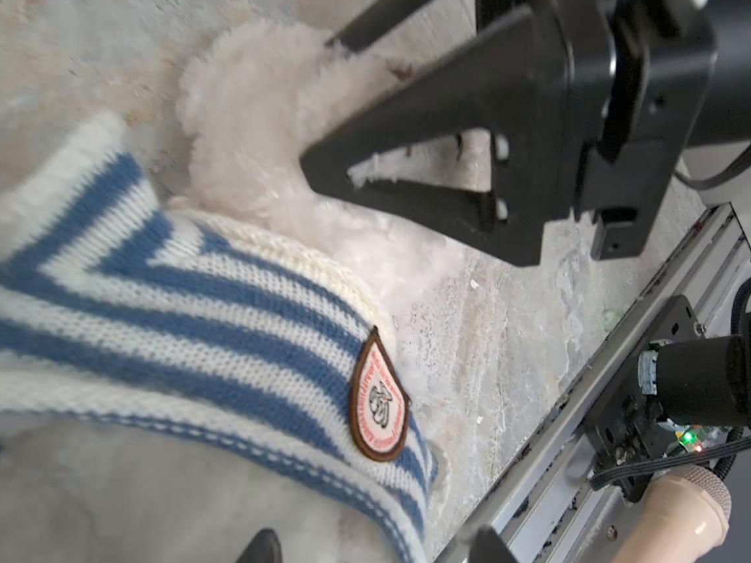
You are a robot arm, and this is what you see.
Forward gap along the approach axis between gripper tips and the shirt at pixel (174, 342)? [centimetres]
3.4
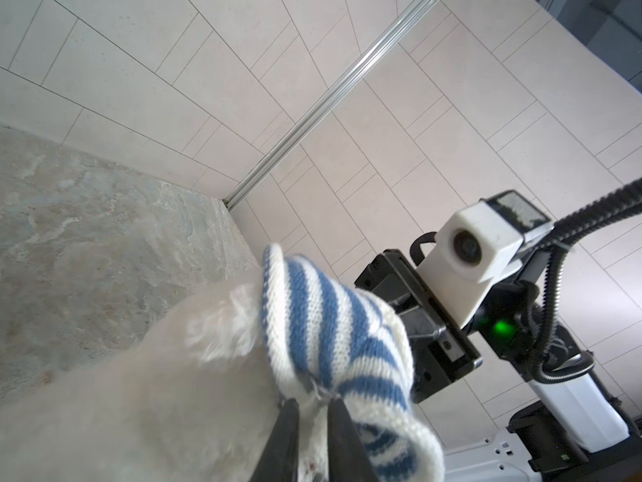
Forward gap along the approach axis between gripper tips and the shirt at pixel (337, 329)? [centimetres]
1.4
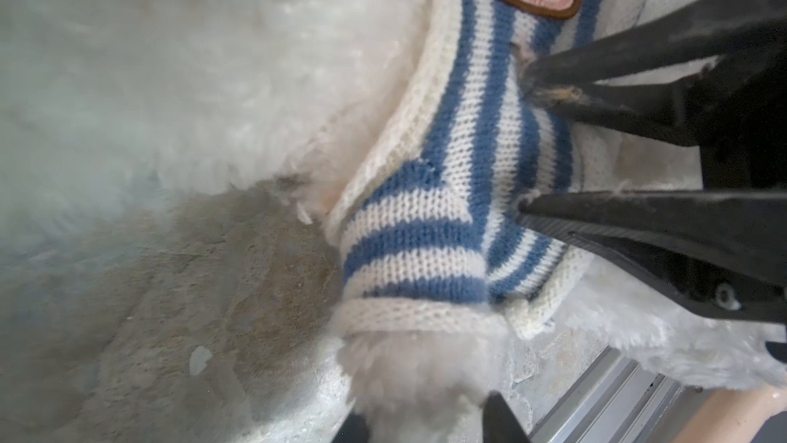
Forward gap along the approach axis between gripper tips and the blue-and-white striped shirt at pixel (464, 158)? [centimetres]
3.0
